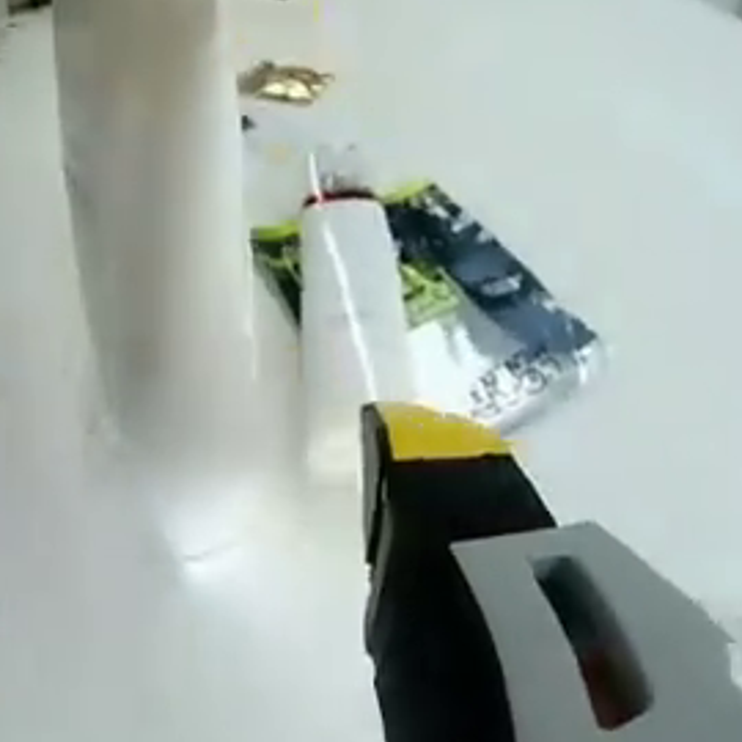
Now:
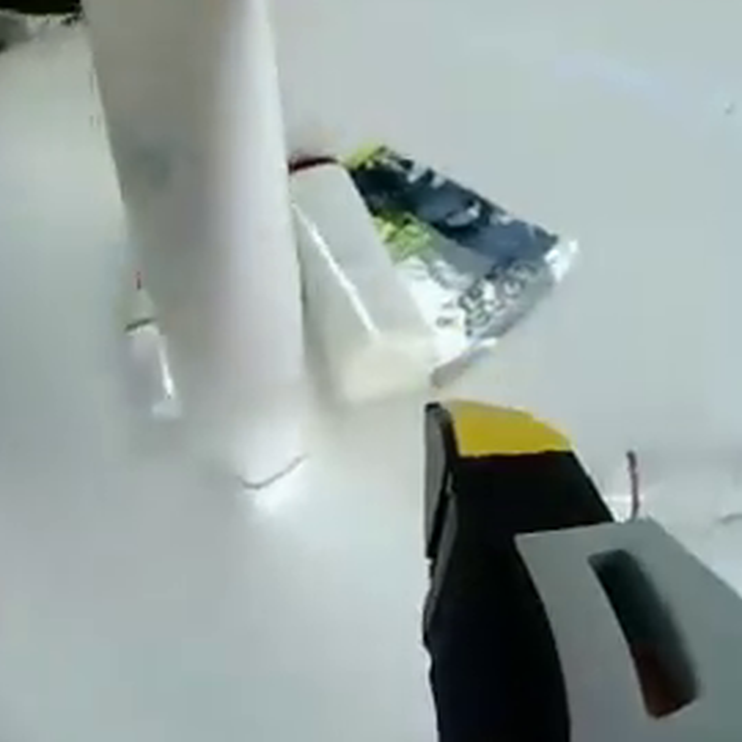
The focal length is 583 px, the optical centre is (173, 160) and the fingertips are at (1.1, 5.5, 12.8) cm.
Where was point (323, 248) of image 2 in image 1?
[346, 296]
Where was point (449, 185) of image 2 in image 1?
[494, 245]
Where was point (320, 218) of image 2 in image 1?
[347, 259]
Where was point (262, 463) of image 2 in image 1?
[201, 529]
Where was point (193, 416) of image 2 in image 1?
[137, 451]
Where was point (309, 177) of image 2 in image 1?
[343, 210]
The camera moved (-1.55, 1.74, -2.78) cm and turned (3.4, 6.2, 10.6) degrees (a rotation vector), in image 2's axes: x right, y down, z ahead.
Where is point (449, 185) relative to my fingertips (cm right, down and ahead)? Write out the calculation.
In image 1: (494, 245)
Lens distortion: large, but it mostly cancels out here
Corrected for the turn = (494, 245) rotated by (-3.4, -6.2, -10.6) degrees = (431, 223)
Parallax in y = 223 - 185 = 38 px
Pixels from centre = 223 - 160 = 63 px
Depth = (focal length * move down - pixels from centre * move ahead) / parallax = (583 * 1.74 - 63 * (-2.78)) / 38 = (1014.42 - (-175.14)) / 38 = 1189.56 / 38 = 31.3 cm
Right of the camera: about 16.1 cm
Down from the camera: about 1.4 cm
Offset = (right, down, depth) - fingertips = (16.1, 1.4, 31.3) - (1.1, 5.5, 12.8) = (15.0, -4.1, 18.5) cm
Between the fingers? no
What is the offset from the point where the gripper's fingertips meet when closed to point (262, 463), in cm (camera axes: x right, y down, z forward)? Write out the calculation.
In image 1: (201, 529)
Lens distortion: too large to triangulate
Estimated depth: about 15.6 cm
Right of the camera: about 2.7 cm
Down from the camera: about 9.0 cm
Offset = (right, down, depth) - fingertips = (2.7, 9.0, 15.6) - (1.1, 5.5, 12.8) = (1.6, 3.5, 2.8) cm
Between the fingers? no
